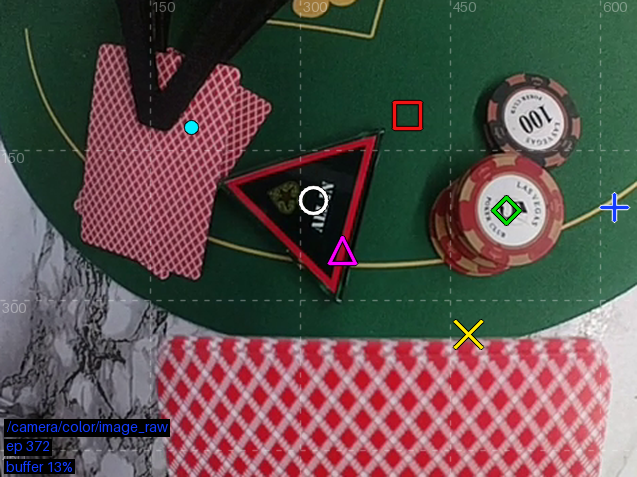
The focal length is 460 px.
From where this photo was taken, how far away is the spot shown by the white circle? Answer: Around 0.172 m.
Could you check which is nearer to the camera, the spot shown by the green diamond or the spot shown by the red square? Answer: The spot shown by the green diamond.
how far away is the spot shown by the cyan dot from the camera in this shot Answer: Around 0.170 m.
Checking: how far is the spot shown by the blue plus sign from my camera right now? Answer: Around 0.163 m.
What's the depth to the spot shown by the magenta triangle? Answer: Around 0.170 m.
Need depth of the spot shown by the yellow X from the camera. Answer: Around 0.172 m.
